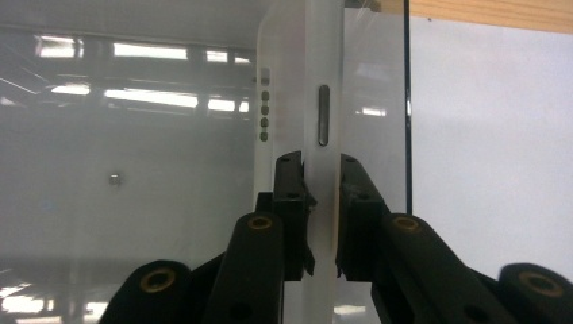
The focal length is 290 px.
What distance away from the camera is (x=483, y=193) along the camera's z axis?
7.25 inches

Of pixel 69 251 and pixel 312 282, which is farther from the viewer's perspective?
pixel 69 251

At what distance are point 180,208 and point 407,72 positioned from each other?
16.1cm

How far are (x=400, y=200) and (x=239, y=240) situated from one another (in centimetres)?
13.8

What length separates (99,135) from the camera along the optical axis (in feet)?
0.531

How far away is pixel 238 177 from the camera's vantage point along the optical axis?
0.168m

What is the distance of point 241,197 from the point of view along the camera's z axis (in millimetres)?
167

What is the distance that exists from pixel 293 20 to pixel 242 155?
87 mm

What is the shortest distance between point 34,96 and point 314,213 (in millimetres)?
173

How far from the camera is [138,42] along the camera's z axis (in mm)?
169

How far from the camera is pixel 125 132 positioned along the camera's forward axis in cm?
16.3

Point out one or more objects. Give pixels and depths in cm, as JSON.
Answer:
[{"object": "smartphone", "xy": [318, 81], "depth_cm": 7.2}]

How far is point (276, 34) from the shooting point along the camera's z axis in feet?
0.578

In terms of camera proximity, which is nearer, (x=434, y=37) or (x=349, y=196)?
(x=349, y=196)

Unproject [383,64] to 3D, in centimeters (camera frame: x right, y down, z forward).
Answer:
(6.2, -6.2, 18.6)

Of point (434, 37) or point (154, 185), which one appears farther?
point (434, 37)

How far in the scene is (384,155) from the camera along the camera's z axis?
7.07 inches

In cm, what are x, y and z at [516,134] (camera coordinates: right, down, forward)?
(15.1, -1.8, 19.1)
